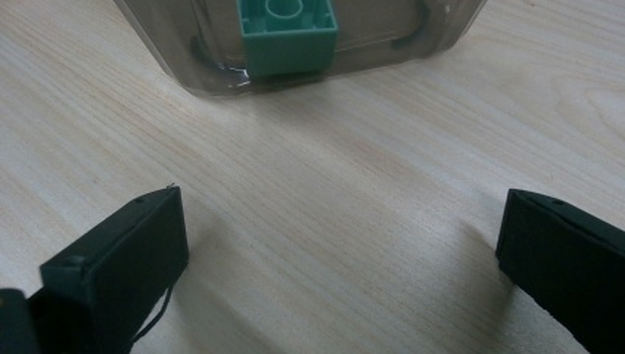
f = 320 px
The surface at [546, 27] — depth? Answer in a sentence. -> Looking through the camera, the surface at [546, 27] is about 0.142 m away.
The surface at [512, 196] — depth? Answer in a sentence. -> Looking through the camera, the surface at [512, 196] is about 0.078 m away.
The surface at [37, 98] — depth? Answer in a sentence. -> Looking through the camera, the surface at [37, 98] is about 0.126 m away.
